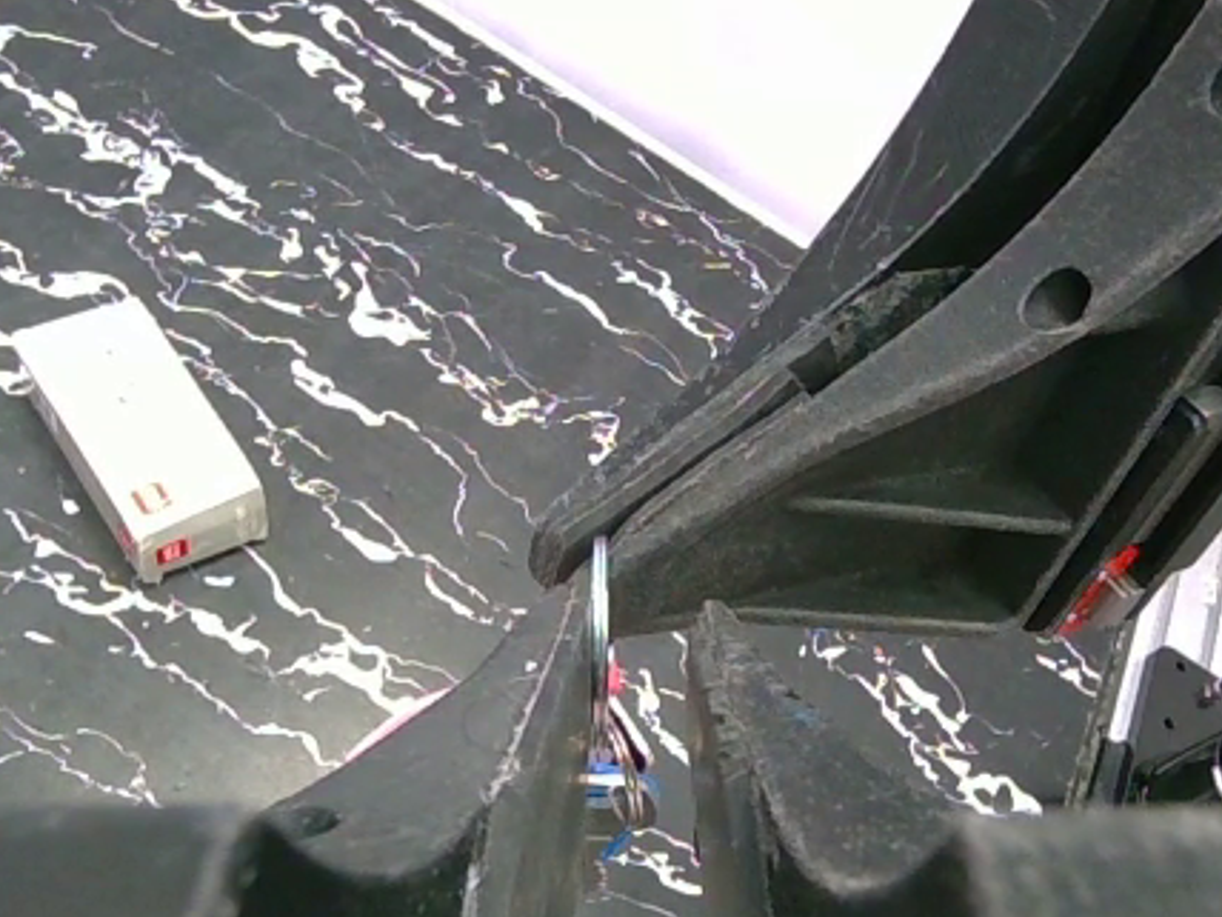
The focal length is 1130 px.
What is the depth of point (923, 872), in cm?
3.9
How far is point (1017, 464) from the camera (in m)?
0.180
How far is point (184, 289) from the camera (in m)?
0.536
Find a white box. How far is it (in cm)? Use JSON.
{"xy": [152, 455], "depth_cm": 44.4}
